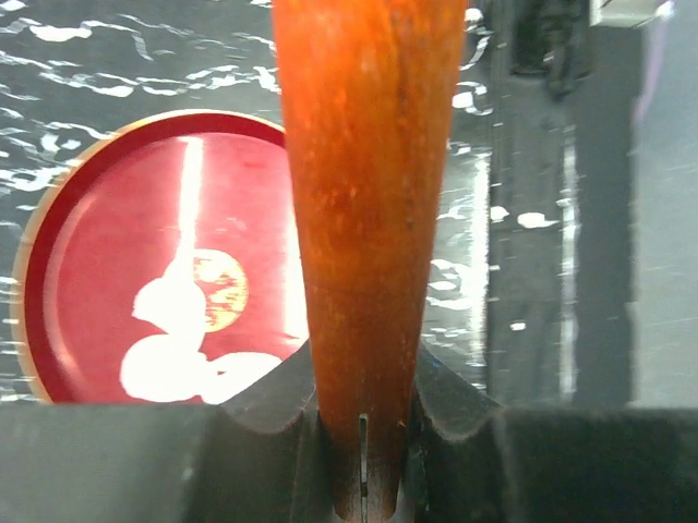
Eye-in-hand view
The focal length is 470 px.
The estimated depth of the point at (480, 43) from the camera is 16.3 in.
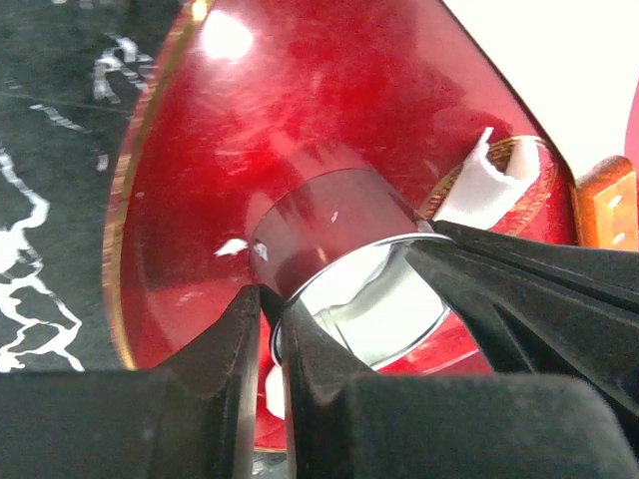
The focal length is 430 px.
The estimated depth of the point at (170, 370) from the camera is 3.0 in.
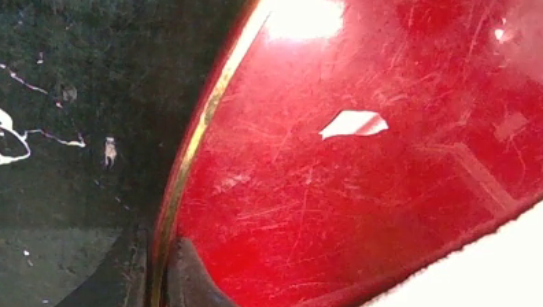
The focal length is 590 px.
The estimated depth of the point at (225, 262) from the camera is 6.1 in.
